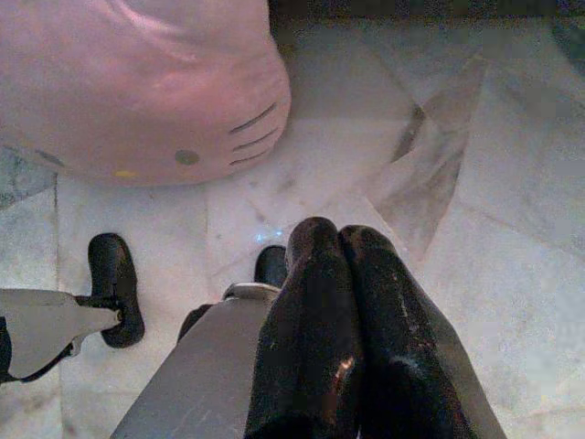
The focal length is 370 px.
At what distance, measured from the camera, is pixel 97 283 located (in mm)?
613

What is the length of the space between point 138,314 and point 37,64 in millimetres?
421

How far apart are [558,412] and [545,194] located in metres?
0.37

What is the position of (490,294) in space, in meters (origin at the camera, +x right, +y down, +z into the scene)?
(0.336, 0.134, 0.628)

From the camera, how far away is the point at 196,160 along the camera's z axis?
1.744 feet

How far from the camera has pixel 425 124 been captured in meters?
0.63

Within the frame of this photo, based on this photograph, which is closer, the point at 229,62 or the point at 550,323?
the point at 229,62

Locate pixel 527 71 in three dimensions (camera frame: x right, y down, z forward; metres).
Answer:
(0.400, -0.244, 0.628)

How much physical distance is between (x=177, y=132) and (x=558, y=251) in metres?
0.64

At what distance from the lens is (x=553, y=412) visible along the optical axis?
626 mm

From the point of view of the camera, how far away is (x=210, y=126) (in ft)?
1.46

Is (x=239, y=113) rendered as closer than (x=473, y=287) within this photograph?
Yes

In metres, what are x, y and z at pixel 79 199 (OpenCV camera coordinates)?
(-0.373, -0.027, 0.645)

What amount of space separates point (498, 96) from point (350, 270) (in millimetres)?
683

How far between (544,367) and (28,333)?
2.473 ft

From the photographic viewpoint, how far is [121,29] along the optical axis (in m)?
0.31

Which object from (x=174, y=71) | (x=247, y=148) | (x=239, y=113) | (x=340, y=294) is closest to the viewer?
(x=340, y=294)

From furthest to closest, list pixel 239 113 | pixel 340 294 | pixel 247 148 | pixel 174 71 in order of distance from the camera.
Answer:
pixel 247 148
pixel 239 113
pixel 174 71
pixel 340 294

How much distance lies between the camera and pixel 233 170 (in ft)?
1.95

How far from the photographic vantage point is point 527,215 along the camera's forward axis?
0.63m

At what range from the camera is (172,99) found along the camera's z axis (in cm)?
37.9

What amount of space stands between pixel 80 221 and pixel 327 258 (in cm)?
68.8

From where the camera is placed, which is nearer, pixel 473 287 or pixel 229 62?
pixel 229 62
